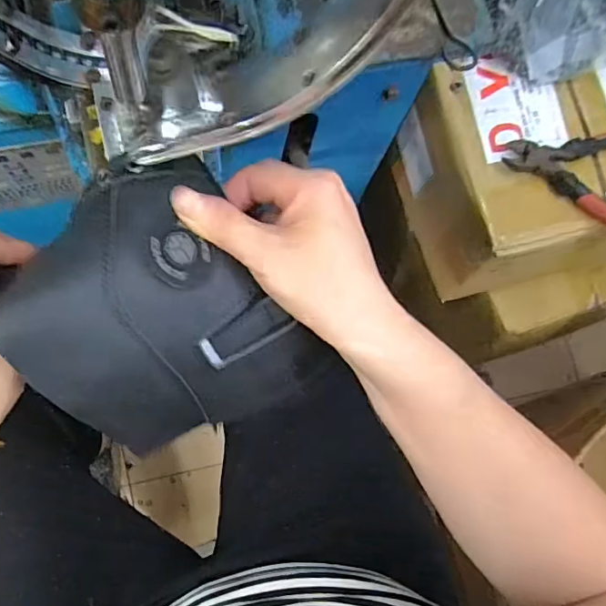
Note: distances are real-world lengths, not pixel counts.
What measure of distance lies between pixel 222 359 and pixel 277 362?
0.132ft

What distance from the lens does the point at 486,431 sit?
27.4 centimetres

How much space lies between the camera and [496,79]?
1.773 ft

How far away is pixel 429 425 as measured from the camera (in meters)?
0.28

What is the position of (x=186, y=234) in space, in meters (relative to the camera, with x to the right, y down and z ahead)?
(-0.063, -0.033, 0.274)

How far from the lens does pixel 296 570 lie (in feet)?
1.30

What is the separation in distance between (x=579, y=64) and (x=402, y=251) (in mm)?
322

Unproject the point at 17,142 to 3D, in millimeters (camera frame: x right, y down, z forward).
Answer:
(-229, -124, 414)

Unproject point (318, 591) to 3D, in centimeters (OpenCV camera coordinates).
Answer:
(1.2, 22.9, 37.7)

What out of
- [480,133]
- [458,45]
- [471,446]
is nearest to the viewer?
[471,446]

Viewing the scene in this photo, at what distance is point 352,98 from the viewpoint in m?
0.49

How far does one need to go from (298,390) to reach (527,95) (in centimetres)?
36.9

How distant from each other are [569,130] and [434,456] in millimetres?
369

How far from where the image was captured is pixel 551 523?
27.6 centimetres

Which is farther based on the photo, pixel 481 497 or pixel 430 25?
pixel 430 25

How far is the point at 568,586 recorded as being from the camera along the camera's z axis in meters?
0.28

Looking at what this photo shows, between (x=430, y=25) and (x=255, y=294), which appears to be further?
(x=430, y=25)

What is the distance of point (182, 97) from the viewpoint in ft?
0.83

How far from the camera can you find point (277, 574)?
15.43 inches

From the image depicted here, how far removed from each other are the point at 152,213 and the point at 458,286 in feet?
1.22

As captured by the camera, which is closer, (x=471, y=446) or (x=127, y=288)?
(x=127, y=288)

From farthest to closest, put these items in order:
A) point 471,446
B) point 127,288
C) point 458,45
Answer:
point 458,45 > point 471,446 > point 127,288

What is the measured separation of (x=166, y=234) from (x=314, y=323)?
0.09 metres
